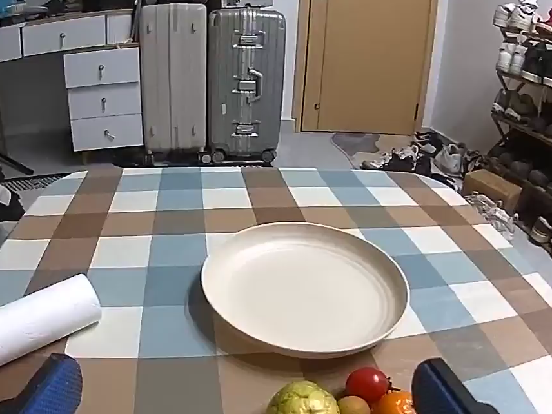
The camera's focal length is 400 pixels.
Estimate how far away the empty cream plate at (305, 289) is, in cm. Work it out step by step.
True size ≈ 19.3 cm
Edge pixels: (203, 287), (409, 293)
Size in pixels = sqrt((409 - 203)^2 + (293 - 287)^2) = 206 px
Distance = focal length * true size / size in pixels = 400 * 19.3 / 206 = 37.5 cm
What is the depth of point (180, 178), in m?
0.608
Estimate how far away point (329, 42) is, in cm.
208.7
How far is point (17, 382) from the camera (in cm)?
26.6
